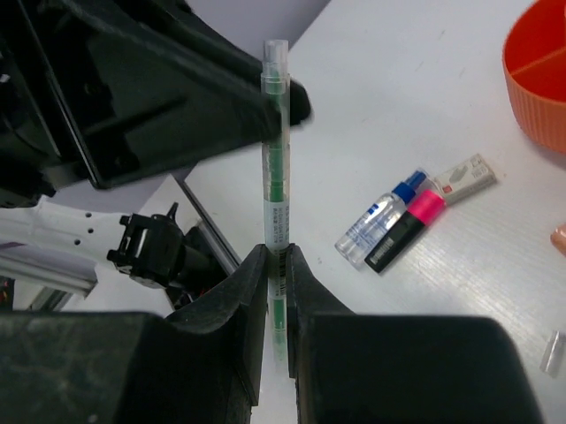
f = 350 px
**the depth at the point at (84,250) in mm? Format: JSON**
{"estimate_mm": 409}

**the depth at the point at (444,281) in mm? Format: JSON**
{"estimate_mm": 338}

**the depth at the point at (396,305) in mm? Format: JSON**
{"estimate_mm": 355}

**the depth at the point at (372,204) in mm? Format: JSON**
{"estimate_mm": 393}

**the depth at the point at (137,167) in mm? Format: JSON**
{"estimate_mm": 144}

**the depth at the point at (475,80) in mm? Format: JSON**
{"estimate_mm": 416}

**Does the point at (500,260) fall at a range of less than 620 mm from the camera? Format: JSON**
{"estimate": true}

